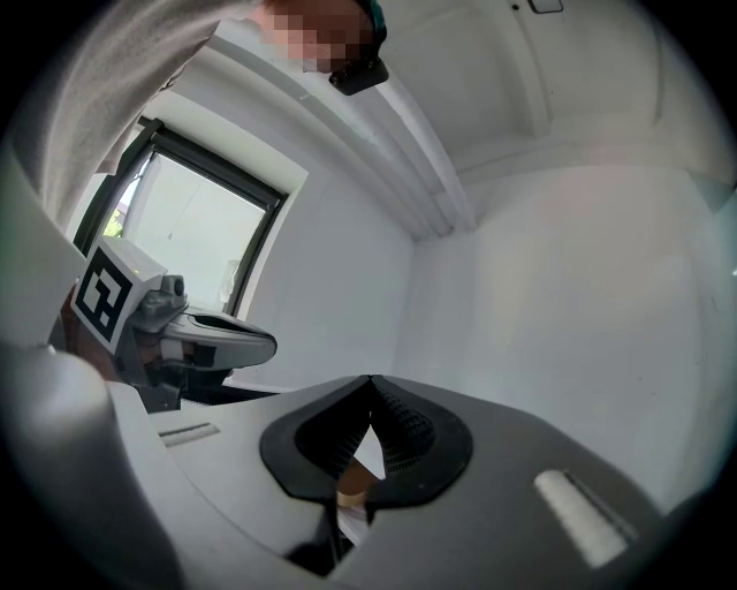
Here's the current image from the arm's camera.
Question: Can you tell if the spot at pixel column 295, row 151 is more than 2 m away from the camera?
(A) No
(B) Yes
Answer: (A) No

